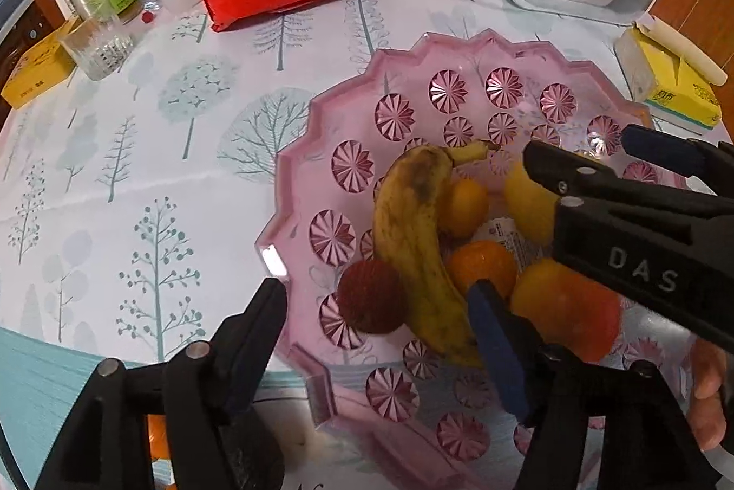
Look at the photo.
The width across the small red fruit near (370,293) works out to 3.0 centimeters.
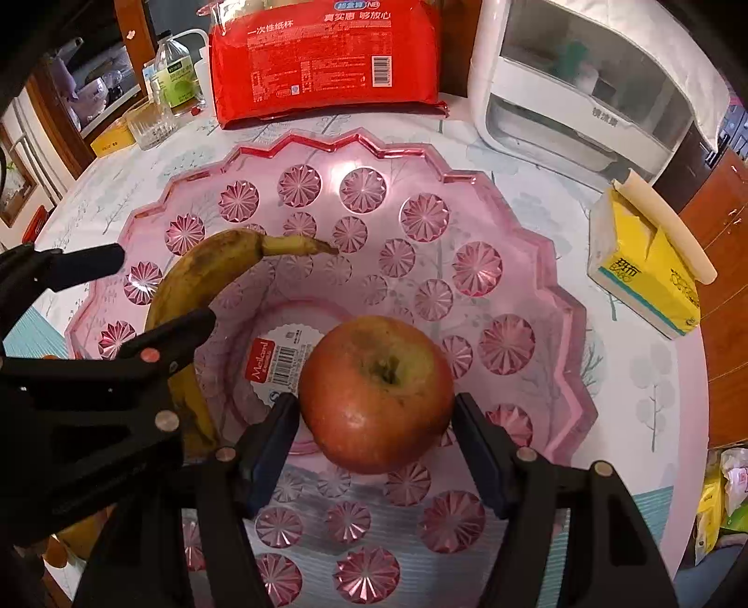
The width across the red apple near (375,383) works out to 5.4 centimeters.
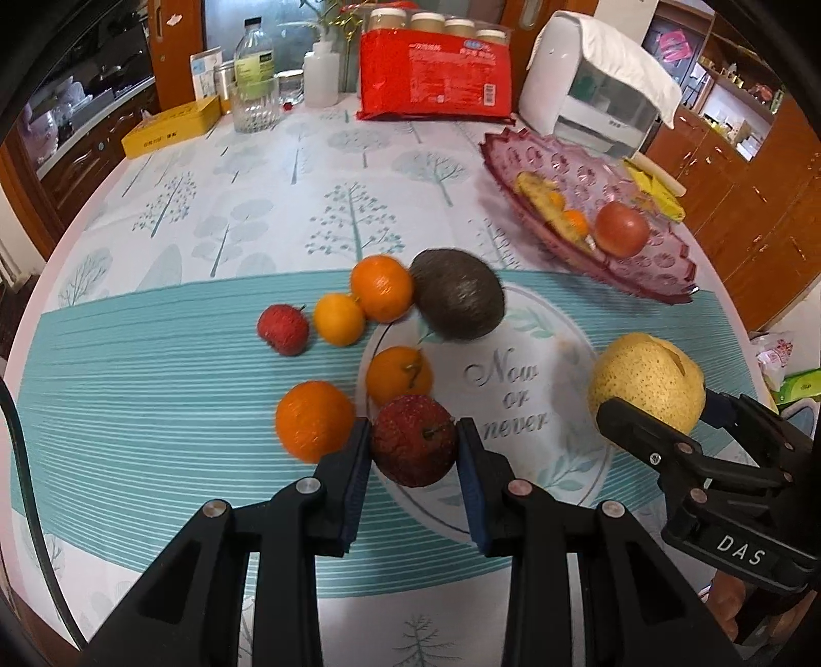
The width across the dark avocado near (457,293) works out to 5.7 centimeters.
